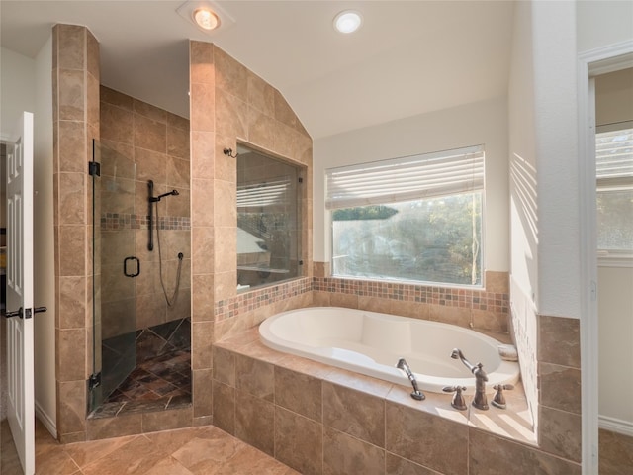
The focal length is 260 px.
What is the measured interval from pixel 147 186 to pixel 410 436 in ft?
10.1

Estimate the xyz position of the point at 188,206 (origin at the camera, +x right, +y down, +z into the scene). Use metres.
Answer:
(-1.53, -0.37, 3.16)

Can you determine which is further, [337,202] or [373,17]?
[337,202]

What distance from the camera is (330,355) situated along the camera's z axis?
156cm

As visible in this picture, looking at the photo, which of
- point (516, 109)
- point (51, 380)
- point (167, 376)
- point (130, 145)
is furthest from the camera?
point (130, 145)

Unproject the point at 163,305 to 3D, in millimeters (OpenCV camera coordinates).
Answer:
(-1685, 747, 2920)

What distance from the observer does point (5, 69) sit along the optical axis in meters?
1.79

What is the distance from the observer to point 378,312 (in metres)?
2.50

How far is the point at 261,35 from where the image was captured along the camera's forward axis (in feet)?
5.83

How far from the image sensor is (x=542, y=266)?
0.93 metres

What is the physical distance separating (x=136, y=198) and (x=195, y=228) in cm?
134

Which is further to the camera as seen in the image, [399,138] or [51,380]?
[399,138]

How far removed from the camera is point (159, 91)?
2.54 m

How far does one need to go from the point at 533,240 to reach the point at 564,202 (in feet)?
0.59

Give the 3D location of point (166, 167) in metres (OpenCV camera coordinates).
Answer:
(-1.66, -0.77, 2.94)

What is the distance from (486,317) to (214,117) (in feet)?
8.23

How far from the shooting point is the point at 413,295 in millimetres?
2344

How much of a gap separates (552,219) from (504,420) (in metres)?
0.84

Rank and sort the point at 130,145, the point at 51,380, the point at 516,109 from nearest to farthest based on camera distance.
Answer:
the point at 516,109, the point at 51,380, the point at 130,145

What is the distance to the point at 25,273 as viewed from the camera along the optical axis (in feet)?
4.48

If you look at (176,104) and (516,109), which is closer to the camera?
(516,109)

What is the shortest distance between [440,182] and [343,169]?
0.93 meters

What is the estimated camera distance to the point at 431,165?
2279 millimetres
